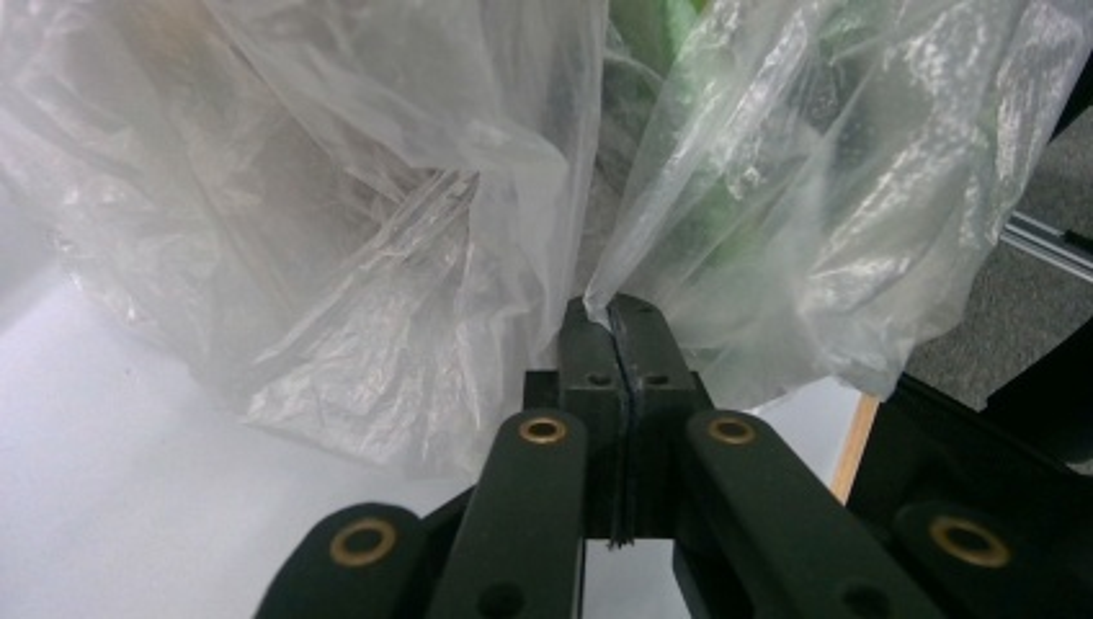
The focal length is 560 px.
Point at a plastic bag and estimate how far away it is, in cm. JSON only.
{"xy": [297, 166], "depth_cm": 11.7}
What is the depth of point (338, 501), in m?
0.099
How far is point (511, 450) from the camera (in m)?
0.065
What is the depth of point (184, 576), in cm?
9.7
